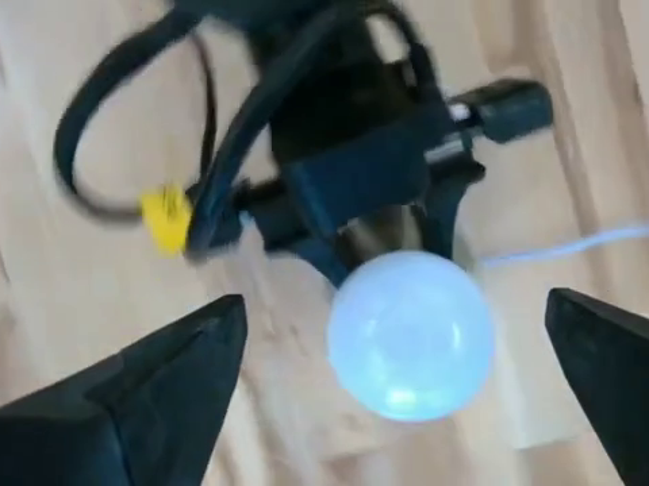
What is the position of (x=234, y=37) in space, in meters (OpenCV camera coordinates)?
(-0.058, -0.134, 0.289)

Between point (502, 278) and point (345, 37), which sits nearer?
point (345, 37)

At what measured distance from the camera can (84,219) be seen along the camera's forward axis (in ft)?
1.016

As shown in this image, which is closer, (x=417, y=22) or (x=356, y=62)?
(x=356, y=62)

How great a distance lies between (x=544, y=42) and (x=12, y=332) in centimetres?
40.8

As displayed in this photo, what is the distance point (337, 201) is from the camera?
16.1 cm

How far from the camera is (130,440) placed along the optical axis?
0.212ft

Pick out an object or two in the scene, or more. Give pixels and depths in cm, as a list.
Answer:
- bulb (411, 339): 16.2 cm

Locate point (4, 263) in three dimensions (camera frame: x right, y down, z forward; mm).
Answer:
(-221, 15, 318)

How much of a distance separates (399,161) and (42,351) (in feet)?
0.978

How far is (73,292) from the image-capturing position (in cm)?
31.5

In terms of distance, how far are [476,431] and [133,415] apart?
281 mm

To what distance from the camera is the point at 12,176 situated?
0.313m

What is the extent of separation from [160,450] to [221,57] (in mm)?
271

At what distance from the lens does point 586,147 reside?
0.268 metres

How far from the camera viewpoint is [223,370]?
9.5cm

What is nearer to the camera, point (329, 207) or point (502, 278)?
point (329, 207)

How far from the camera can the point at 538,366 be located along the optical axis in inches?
11.12
